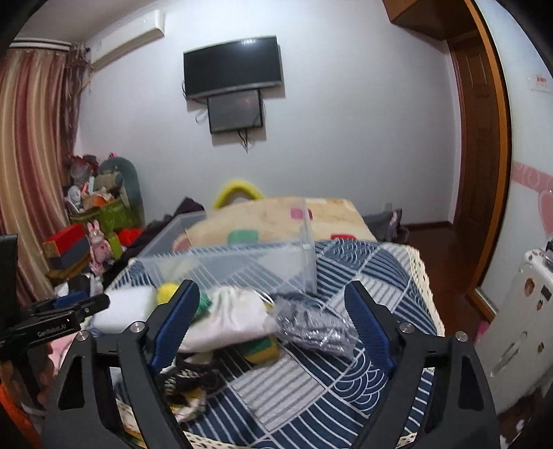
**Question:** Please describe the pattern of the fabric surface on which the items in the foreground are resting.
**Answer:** The items are resting on fabric with dark and white stripes and patterned bands.

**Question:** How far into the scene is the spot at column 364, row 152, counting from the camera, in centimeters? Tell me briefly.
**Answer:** 147.7 centimeters from the camera.

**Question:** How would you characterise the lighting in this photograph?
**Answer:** Bright, fairly even indoor lighting.

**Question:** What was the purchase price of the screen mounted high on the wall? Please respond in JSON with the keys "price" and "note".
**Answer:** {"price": null, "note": "The purchase price cannot be determined from the photograph."}

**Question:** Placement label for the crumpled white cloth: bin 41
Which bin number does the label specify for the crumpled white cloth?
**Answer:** The label specifies bin 41 for the crumpled white cloth.

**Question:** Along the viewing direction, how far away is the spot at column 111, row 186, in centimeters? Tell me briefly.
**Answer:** Maybe 137.9 centimeters.

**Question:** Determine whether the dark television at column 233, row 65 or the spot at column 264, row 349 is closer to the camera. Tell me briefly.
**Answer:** The spot at column 264, row 349.

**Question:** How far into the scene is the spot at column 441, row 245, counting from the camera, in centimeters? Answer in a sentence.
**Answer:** It's roughly 144.0 centimeters from the lens.

